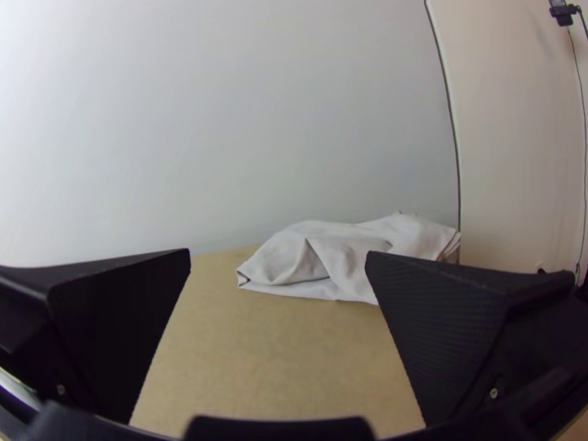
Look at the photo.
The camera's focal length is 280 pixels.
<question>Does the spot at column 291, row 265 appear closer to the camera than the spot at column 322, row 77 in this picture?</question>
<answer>Yes.</answer>
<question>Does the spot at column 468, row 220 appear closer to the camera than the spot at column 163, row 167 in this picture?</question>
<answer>No.</answer>
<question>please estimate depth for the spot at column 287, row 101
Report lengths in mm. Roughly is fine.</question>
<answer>537mm.</answer>
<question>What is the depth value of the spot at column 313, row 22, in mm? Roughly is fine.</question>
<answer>491mm.</answer>
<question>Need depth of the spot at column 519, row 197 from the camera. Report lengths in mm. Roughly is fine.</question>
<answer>527mm.</answer>
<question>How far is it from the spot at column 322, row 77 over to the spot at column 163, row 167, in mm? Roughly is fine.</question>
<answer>386mm.</answer>
